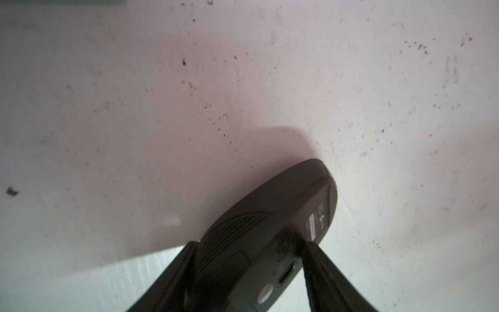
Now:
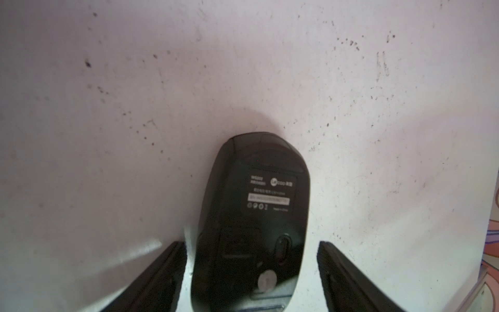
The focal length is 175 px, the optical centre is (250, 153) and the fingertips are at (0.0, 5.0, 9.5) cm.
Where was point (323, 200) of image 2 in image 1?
[368, 206]
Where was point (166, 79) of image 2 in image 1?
[241, 78]
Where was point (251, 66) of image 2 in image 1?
[316, 68]
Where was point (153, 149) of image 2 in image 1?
[224, 139]
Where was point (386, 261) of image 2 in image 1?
[426, 281]
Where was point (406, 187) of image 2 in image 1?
[460, 205]
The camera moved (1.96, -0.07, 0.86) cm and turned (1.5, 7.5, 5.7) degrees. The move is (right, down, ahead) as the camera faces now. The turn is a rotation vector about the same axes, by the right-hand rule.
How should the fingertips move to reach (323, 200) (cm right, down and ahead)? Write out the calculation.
Same point in image 1: (368, 206)
Lens distortion: small
Corrected for the turn = (368, 206) rotated by (-1.5, -7.5, -5.7) degrees = (342, 197)
Disparity in x = 342 - 323 = 19 px
Pixels from centre = 342 - 250 = 92 px
Depth = (focal length * move right - pixels from centre * move ahead) / disparity = (175 * 1.96 - 92 * 0.86) / 19 = (343 - 79.12) / 19 = 263.88 / 19 = 13.9 cm
Right of the camera ≈ 5.8 cm
Down from the camera ≈ 3.5 cm
From the fingertips = (right, down, depth) - fingertips = (5.8, 3.5, 13.9) - (0.0, 5.0, 9.5) = (5.8, -1.5, 4.4) cm
Between the fingers? no
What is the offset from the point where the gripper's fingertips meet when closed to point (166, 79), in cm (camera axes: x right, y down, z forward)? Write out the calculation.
Same point in image 1: (241, 78)
Lens distortion: small
Corrected for the turn = (241, 78) rotated by (-1.5, -7.5, -5.7) degrees = (211, 84)
Disparity in x = 211 - 166 = 45 px
Pixels from centre = 211 - 250 = -39 px
Depth = (focal length * move right - pixels from centre * move ahead) / disparity = (175 * 1.96 - (-39) * 0.86) / 45 = (343 - (-33.54)) / 45 = 376.54 / 45 = 8.4 cm
Right of the camera ≈ -4.0 cm
Down from the camera ≈ -3.3 cm
From the fingertips = (right, down, depth) - fingertips = (-4.0, -3.3, 8.4) - (0.0, 5.0, 9.5) = (-4.0, -8.3, -1.1) cm
Between the fingers? no
